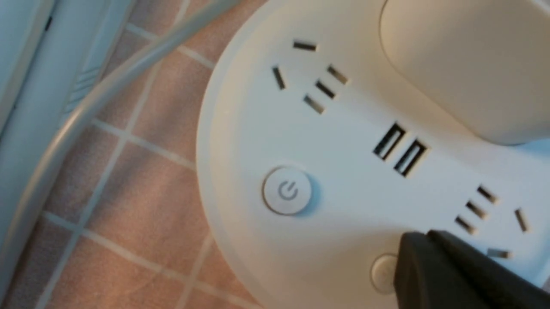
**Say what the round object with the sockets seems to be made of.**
It seems to be made of smooth, hard plastic.

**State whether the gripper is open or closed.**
It can't be told for sure, since only a dark part that may be the gripper shows at the bottom edge.

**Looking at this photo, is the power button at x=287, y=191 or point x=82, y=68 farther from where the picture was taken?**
point x=82, y=68

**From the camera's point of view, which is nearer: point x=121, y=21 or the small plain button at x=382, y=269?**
small plain button at x=382, y=269

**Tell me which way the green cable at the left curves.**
The cable is whitish, not green; it curves from the top down to the lower left.

